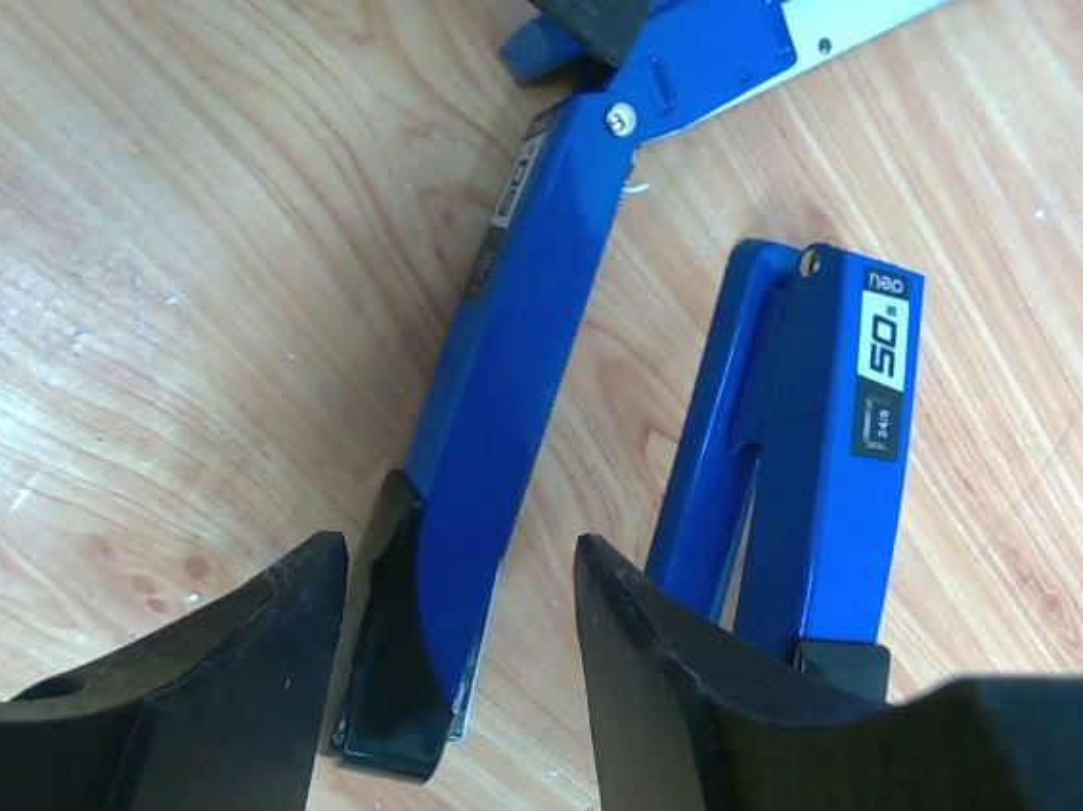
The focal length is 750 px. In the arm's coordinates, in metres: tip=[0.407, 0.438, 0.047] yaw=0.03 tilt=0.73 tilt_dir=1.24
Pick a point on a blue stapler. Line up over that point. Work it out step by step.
Blue stapler: pixel (701, 56)
Where the gripper would land: (457, 552)
Offset right in the picture ≈ 0.047 m
Offset up in the picture ≈ 0.096 m
Picture right, in the arm's axes = (cos(yaw), sin(yaw)) = (cos(0.03), sin(0.03)) = (1.000, 0.030)
Picture up, in the arm's axes = (-sin(yaw), cos(yaw)) = (-0.030, 1.000)
Move = offset right × picture right + offset up × picture up = 0.047 × (1.000, 0.030) + 0.096 × (-0.030, 1.000) = (0.044, 0.097) m
Target = tip + move = (0.407, 0.438) + (0.044, 0.097) = (0.451, 0.535) m
Length of the move = √(0.044² + 0.097²) = 0.107 m
Already lined up (within 0.02 m)? 0.107 ≥ 0.02, so no
